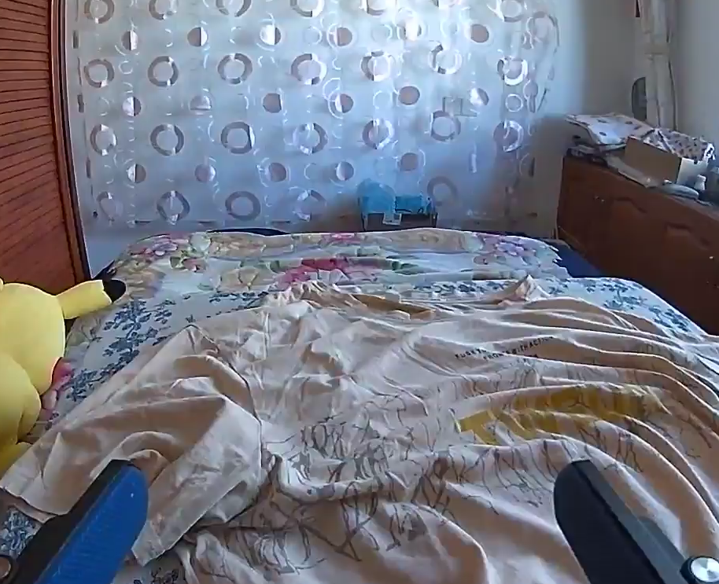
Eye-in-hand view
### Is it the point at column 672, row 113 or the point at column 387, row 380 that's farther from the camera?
point at column 672, row 113

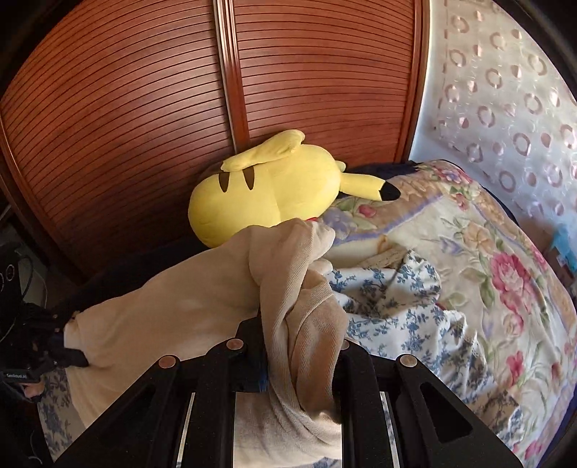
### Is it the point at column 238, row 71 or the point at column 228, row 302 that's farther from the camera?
point at column 238, row 71

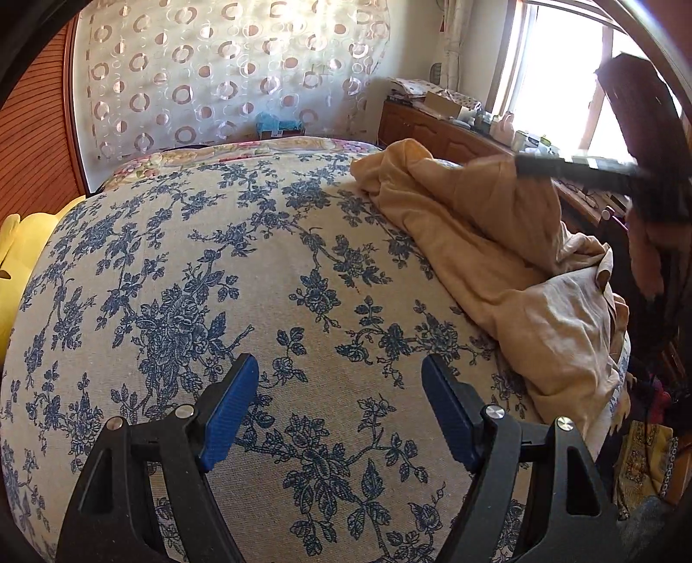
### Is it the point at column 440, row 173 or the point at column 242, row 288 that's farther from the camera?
point at column 440, row 173

